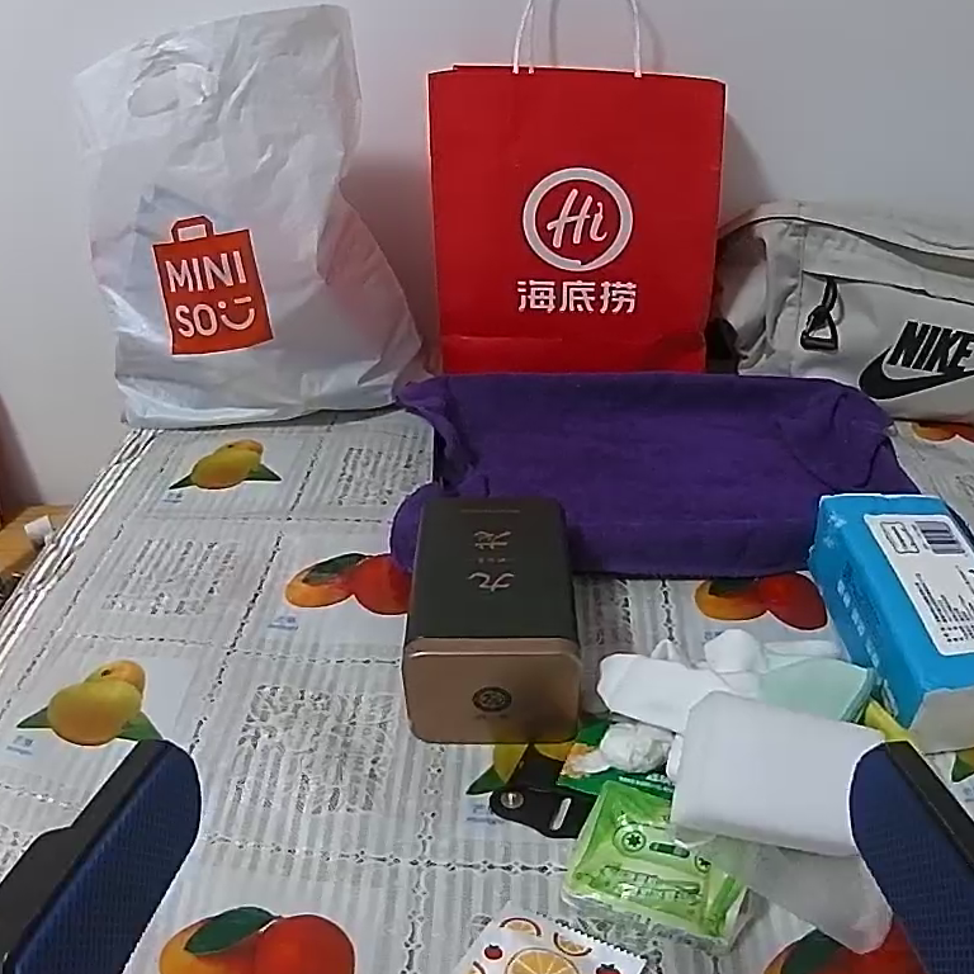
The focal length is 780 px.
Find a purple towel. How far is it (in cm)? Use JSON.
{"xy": [656, 463], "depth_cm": 57.2}
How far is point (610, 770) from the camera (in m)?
0.34
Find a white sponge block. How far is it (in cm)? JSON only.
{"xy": [764, 774], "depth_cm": 26.9}
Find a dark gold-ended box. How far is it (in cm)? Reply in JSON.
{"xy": [493, 622], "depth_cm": 35.0}
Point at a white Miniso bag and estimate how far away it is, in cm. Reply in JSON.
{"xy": [231, 241], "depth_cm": 49.1}
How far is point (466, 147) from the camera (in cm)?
54.3
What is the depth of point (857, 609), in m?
0.40
